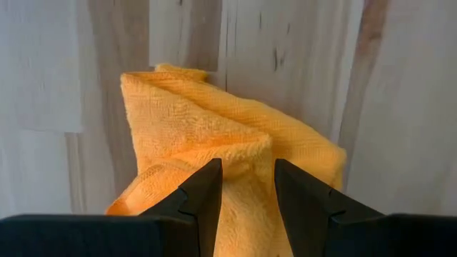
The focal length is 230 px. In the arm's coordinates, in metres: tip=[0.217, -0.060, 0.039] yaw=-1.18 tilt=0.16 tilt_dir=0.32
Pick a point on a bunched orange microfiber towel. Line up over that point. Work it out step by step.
Bunched orange microfiber towel: at (192, 121)
Where the gripper would land: (249, 164)
Error right in the image ~ -0.030 m
Error up in the image ~ 0.021 m
Image right, in the arm's axes = (cos(yaw), sin(yaw)) = (cos(-1.18), sin(-1.18)) = (0.381, -0.925)
Image up, in the arm's axes = (-sin(yaw), cos(yaw)) = (0.925, 0.381)
Move = error right * image right + error up * image up = -0.030 * (0.381, -0.925) + 0.021 * (0.925, 0.381) = (0.008, 0.036) m
Goal = tip + move = (0.217, -0.060) + (0.008, 0.036) = (0.225, -0.024) m
Distance to move = sqrt(0.008**2 + 0.036**2) = 0.037 m
Lined up before the move (within 0.02 m)? 0.037 >= 0.02, so no
